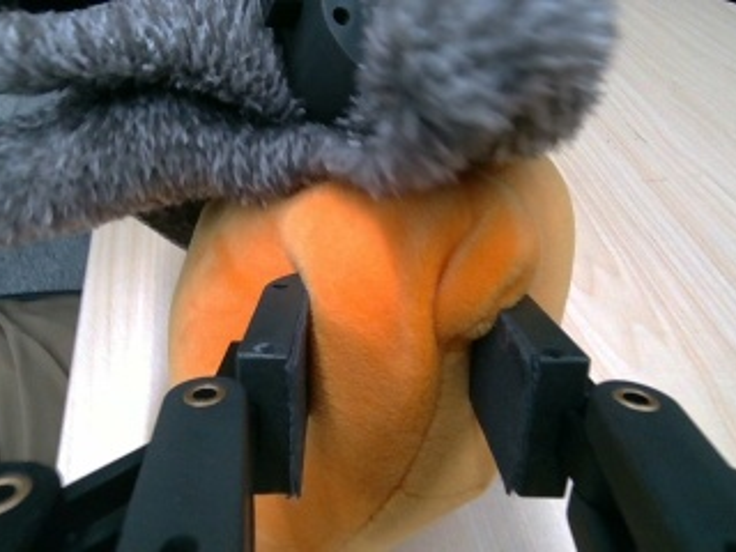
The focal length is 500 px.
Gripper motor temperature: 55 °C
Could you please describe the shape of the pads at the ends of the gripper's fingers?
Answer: The pads are blocky and roughly rectangular, with flat faces.
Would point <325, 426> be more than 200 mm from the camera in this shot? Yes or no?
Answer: No.
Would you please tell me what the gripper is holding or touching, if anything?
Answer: The gripper is squeezing a soft, orange plush item between its fingers.
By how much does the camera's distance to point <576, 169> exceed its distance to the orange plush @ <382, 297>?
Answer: About 235 mm.
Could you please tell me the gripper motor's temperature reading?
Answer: 55 °C
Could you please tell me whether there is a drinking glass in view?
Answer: No, there is no drinking glass in view.
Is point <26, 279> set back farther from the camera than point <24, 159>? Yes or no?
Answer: Yes.
